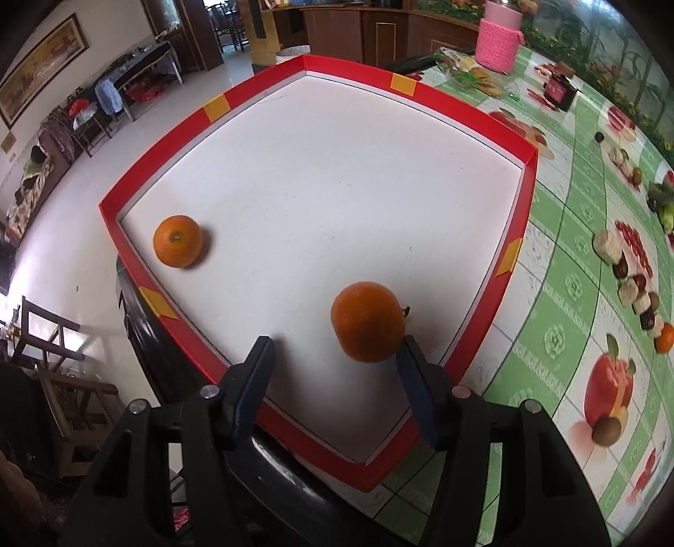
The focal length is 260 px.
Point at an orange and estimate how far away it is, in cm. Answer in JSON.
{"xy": [366, 314], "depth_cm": 9.6}
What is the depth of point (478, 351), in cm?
12.1
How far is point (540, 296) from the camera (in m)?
0.13
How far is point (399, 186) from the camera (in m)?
0.16
